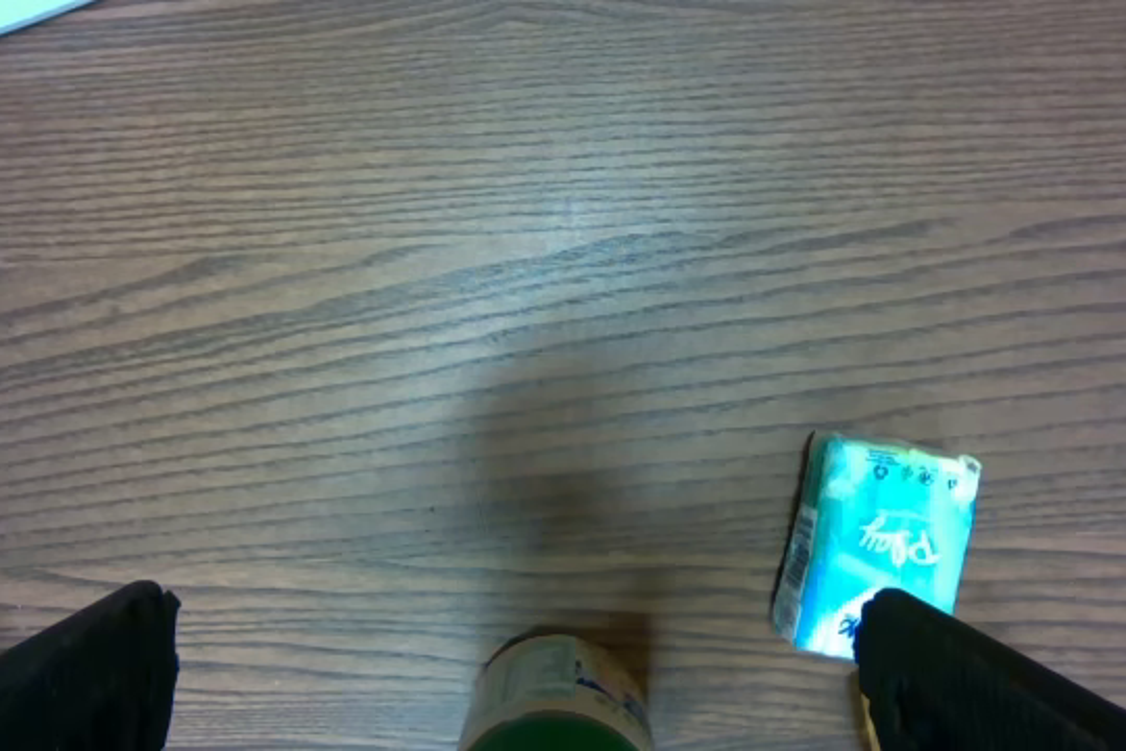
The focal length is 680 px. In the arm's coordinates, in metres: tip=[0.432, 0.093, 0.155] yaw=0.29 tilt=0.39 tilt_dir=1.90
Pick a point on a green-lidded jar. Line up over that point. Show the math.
Green-lidded jar: pixel (557, 699)
Going straight down, the gripper lands at: (545, 448)
Error right in the image ≈ 0.004 m
Error up in the image ≈ -0.066 m
Image right, in the arm's axes = (cos(yaw), sin(yaw)) = (cos(0.29), sin(0.29)) = (0.958, 0.286)
Image up, in the arm's axes = (-sin(yaw), cos(yaw)) = (-0.286, 0.958)
Move = error right × image right + error up × image up = 0.004 × (0.958, 0.286) + (-0.066) × (-0.286, 0.958) = (0.023, -0.062) m
Target = tip + move = (0.432, 0.093) + (0.023, -0.062) = (0.455, 0.031) m
Length of the move = √(0.023² + (-0.062)²) = 0.066 m
Lined up before moving (within 0.02 m)? 0.066 ≥ 0.02, so no
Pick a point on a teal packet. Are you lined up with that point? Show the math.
Teal packet: pixel (883, 524)
Going straight down, the gripper lands at: (545, 448)
Error right in the image ≈ 0.112 m
Error up in the image ≈ -0.019 m
Image right, in the arm's axes = (cos(yaw), sin(yaw)) = (cos(0.29), sin(0.29)) = (0.958, 0.286)
Image up, in the arm's axes = (-sin(yaw), cos(yaw)) = (-0.286, 0.958)
Move = error right × image right + error up × image up = 0.112 × (0.958, 0.286) + (-0.019) × (-0.286, 0.958) = (0.113, 0.014) m
Target = tip + move = (0.432, 0.093) + (0.113, 0.014) = (0.545, 0.107) m
Length of the move = √(0.113² + 0.014²) = 0.114 m
Lined up (within 0.02 m)? 0.114 ≥ 0.02, so no
